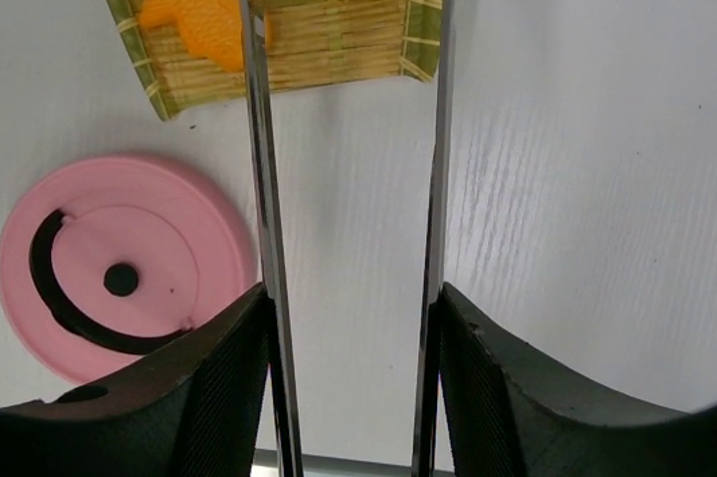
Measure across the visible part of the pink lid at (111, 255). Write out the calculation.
Real size ≈ 12.3 cm
Edges: (5, 314), (224, 195)
Size in pixels = √((224 - 5)² + (314 - 195)²) = 249 px
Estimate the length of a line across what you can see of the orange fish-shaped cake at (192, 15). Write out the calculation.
Real size ≈ 4.4 cm
Edges: (139, 17), (240, 15)
Size in pixels = √((240 - 139)² + (17 - 15)²) = 101 px
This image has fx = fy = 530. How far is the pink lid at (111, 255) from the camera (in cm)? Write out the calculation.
Distance = focal length × real size / size in pixels = 530 × 12.3 / 249 = 26.2 cm
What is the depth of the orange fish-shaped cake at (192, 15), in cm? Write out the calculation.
Distance = focal length × real size / size in pixels = 530 × 4.4 / 101 = 23.1 cm
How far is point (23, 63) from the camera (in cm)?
25.7
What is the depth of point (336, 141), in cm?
26.7
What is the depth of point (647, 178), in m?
0.273
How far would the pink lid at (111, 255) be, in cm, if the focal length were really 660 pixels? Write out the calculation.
Distance = focal length × real size / size in pixels = 660 × 12.3 / 249 = 32.6 cm
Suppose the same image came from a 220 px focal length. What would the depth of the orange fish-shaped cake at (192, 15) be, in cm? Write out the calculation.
Distance = focal length × real size / size in pixels = 220 × 4.4 / 101 = 9.6 cm
